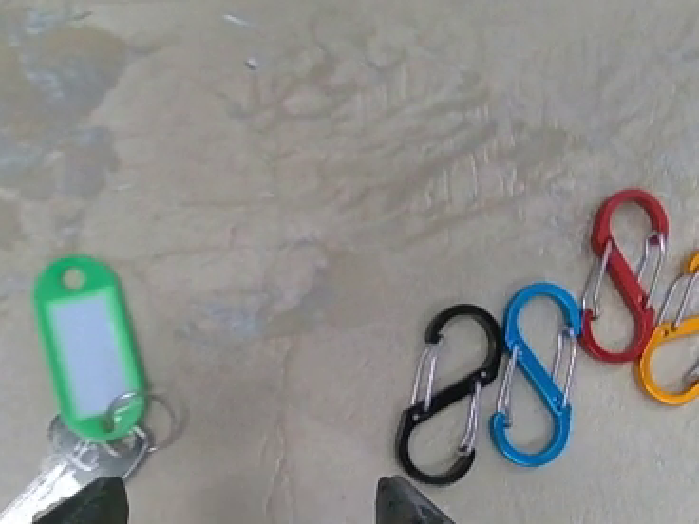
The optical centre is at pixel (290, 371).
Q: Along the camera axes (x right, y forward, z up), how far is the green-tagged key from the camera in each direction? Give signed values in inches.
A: (-2.1, 7.5, 0.5)
